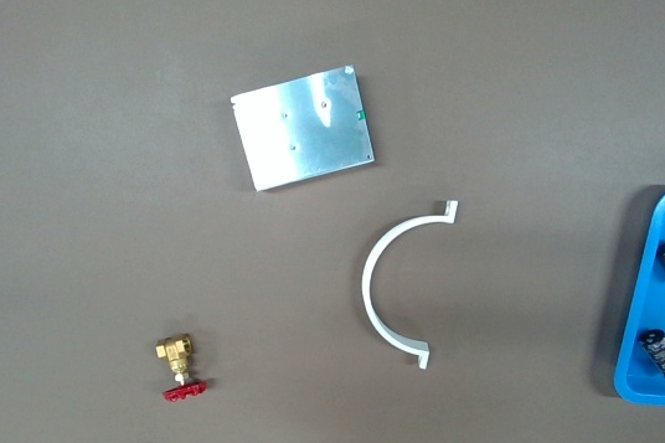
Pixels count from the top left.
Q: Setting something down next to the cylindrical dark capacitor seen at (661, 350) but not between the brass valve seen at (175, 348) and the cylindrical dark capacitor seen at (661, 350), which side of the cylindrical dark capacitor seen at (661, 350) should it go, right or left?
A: right
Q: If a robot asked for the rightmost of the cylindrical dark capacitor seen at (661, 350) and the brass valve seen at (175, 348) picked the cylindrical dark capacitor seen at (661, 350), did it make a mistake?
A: no
